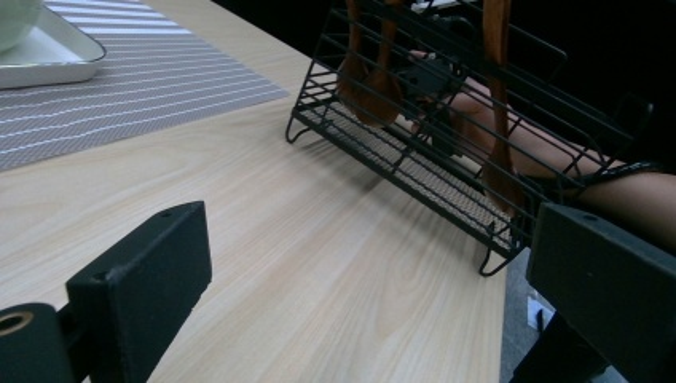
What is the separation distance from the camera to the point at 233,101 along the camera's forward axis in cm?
32.4

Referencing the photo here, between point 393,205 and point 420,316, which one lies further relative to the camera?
point 393,205

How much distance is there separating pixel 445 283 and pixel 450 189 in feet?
0.44

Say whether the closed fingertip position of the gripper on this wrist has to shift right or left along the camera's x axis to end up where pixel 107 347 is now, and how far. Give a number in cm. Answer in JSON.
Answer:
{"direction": "left", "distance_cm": 4.9}

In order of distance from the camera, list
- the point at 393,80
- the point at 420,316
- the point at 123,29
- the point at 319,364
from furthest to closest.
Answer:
the point at 123,29 → the point at 393,80 → the point at 420,316 → the point at 319,364

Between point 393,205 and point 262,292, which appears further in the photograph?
point 393,205

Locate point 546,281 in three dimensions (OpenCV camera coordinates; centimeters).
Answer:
(5.3, 2.3, 8.7)

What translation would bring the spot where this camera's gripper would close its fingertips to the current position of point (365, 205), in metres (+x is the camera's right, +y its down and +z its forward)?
(0.013, 0.003, 0.162)

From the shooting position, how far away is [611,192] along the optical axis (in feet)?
1.06

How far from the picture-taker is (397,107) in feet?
0.83

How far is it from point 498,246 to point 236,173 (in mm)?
190

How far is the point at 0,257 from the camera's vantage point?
141 mm

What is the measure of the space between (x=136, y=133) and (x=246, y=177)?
79mm

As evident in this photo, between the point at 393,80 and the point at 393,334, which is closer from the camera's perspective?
the point at 393,334

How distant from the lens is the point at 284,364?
152mm

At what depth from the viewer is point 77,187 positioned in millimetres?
182

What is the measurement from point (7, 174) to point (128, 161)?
0.179 ft

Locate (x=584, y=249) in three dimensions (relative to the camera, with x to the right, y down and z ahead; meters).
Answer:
(0.055, 0.013, 0.076)

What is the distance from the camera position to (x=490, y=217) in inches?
12.75

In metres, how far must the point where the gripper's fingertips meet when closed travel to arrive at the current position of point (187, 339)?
0.10

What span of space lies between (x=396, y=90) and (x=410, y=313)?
0.17 m

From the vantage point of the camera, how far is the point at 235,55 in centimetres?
41.9

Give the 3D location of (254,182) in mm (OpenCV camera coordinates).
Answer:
(-59, -6, 243)

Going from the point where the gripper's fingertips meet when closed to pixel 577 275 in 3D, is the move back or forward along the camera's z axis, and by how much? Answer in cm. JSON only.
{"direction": "back", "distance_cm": 3.6}

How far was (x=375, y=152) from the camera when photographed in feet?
1.07

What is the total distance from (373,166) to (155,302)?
8.34 inches

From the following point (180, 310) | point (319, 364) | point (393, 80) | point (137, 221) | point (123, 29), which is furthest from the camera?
point (123, 29)
